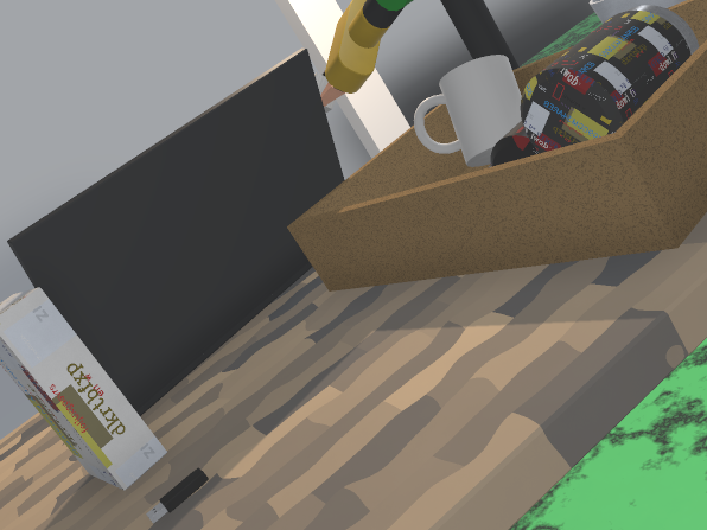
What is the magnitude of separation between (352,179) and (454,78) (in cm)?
13.6

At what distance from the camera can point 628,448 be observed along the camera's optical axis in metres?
1.699

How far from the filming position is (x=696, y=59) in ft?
1.656

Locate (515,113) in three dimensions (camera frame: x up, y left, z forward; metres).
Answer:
(0.142, -0.151, 0.770)

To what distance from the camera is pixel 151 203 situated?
731 millimetres

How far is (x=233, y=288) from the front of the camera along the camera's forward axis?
830 mm

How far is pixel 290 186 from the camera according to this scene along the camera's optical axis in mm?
852

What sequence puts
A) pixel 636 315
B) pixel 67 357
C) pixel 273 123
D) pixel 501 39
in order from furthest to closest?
pixel 501 39 → pixel 273 123 → pixel 67 357 → pixel 636 315

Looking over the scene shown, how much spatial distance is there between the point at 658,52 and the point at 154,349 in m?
0.501

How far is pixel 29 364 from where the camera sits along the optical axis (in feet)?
1.983

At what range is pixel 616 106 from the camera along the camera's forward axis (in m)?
0.528

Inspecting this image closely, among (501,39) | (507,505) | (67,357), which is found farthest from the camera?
(501,39)

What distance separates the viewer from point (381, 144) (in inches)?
94.96

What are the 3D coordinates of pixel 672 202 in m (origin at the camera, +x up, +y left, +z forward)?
(0.036, -0.184, 0.477)

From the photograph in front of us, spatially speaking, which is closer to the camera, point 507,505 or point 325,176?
point 507,505

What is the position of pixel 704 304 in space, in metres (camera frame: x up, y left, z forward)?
(-0.021, -0.185, 0.435)

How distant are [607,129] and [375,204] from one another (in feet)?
0.633

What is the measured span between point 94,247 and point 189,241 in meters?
0.099

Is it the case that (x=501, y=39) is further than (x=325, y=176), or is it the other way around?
(x=501, y=39)

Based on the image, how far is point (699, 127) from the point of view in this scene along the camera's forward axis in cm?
49.9

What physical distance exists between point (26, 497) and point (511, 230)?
512 mm

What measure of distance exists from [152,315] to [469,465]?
43.6cm

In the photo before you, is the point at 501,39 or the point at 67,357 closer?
the point at 67,357
